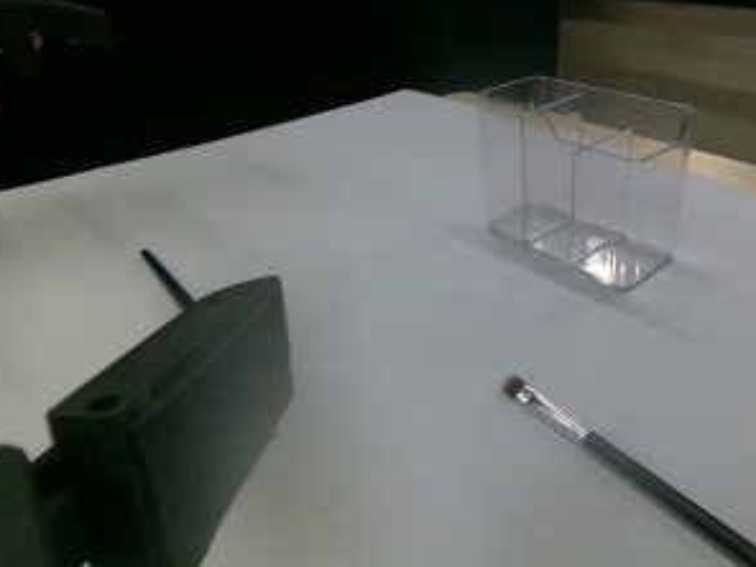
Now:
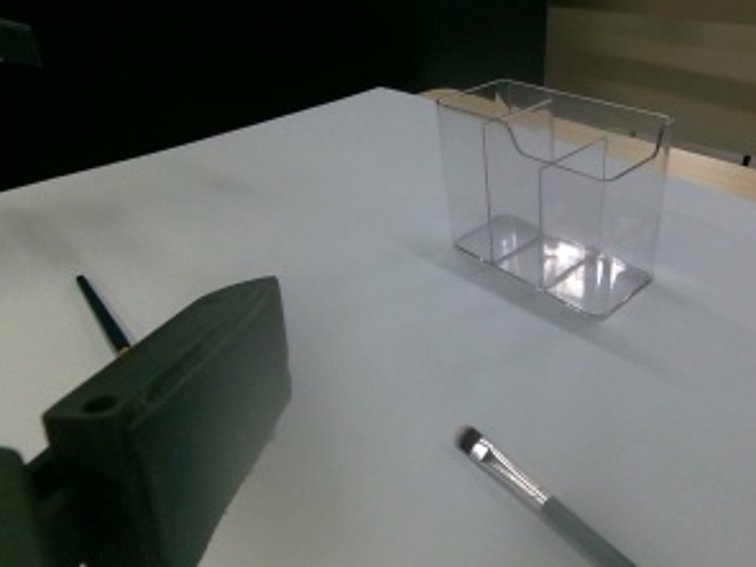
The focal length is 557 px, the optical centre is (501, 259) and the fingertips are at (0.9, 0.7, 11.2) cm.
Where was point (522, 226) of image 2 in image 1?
[551, 211]
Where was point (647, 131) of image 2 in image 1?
[671, 121]
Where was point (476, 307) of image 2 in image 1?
[510, 281]
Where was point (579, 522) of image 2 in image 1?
[619, 452]
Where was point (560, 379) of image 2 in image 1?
[592, 340]
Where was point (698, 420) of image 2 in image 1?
[718, 375]
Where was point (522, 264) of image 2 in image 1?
[553, 244]
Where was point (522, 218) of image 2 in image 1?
[550, 205]
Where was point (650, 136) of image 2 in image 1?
[674, 126]
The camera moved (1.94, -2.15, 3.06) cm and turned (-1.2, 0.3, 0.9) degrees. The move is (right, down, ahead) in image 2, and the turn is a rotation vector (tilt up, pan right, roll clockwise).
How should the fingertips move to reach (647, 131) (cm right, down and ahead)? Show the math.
Match in image 1: (671, 121)
Lens distortion: small
With the camera's turn undone = (671, 121) rotated by (1.2, -0.3, -0.9) degrees = (666, 106)
Shift in y = 106 − 131 = -25 px
Pixels from centre = 106 − 259 = -153 px
Depth = (focal length × move down − pixels from centre × move ahead) / shift = (557 × (-2.15) − (-153) × 3.06) / (-25) = (-1197.55 − (-468.18)) / (-25) = -729.37 / (-25) = 29.2 cm
Right of the camera = (x − centre x) × depth / focal length = (647 − 501) × 29.2 / 557 = 7.7 cm
Down from the camera = (y − centre y) × depth / focal length = (131 − 259) × 29.2 / 557 = -6.7 cm
Offset = (right, down, depth) − fingertips = (7.7, -6.7, 29.2) − (0.9, 0.7, 11.2) = (6.8, -7.4, 18.0) cm
Between the fingers? no
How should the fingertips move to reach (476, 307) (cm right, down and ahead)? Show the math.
Match in image 1: (510, 281)
Lens distortion: small
With the camera's turn undone = (510, 281) rotated by (1.2, -0.3, -0.9) degrees = (507, 269)
Shift in y = 269 − 307 = -38 px
Pixels from centre = 269 − 259 = 10 px
Depth = (focal length × move down − pixels from centre × move ahead) / shift = (557 × (-2.15) − 10 × 3.06) / (-38) = (-1197.55 − 30.6) / (-38) = -1228.15 / (-38) = 32.3 cm
Right of the camera = (x − centre x) × depth / focal length = (476 − 501) × 32.3 / 557 = -1.4 cm
Down from the camera = (y − centre y) × depth / focal length = (307 − 259) × 32.3 / 557 = 2.8 cm
Offset = (right, down, depth) − fingertips = (-1.4, 2.8, 32.3) − (0.9, 0.7, 11.2) = (-2.3, 2.1, 21.1) cm
Between the fingers? no
